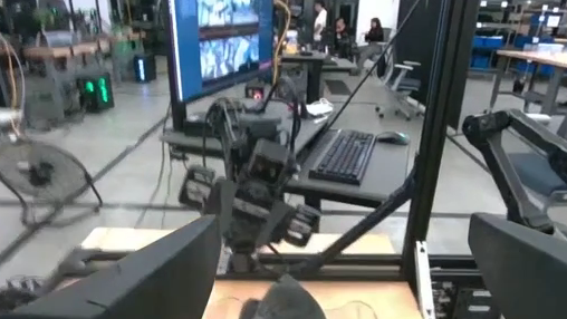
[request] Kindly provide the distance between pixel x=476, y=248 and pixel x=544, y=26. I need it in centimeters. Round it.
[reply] 619 cm
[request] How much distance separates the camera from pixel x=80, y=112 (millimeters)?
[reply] 4943 mm
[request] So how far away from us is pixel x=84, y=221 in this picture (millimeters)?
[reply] 2536 mm
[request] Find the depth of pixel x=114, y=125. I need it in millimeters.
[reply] 4551 mm
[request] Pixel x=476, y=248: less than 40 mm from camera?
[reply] No
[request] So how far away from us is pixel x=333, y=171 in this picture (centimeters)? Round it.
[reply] 109 cm
